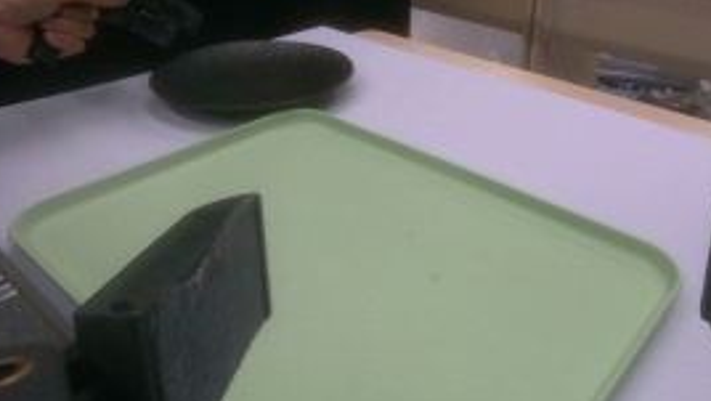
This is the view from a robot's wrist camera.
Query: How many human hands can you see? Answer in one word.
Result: One
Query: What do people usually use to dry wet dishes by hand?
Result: A dish towel
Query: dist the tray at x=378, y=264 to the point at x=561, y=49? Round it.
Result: approx. 1.08 meters
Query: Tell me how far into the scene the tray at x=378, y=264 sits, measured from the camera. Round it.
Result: approx. 0.37 meters
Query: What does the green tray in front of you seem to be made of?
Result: Smooth plastic
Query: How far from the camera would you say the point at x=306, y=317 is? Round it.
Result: approx. 0.33 meters
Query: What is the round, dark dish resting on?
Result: The white table
